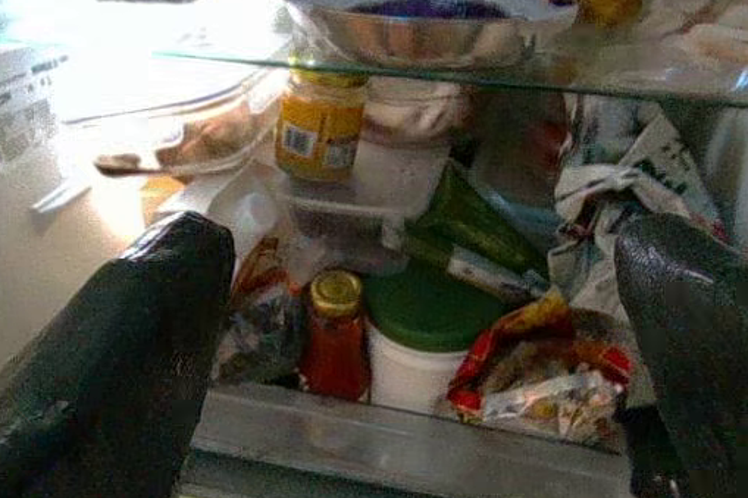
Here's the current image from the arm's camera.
Ranking the fridge @ (297,476) and the green lid @ (421,307) by depth, the farther comes out as the fridge.
For the green lid @ (421,307), the width is 5.7 cm.
The true width of the gold lid @ (335,288) is 3.5 cm.
The distance separating the gold lid @ (335,288) and the green lid @ (421,307) is roughly 6.1 cm.
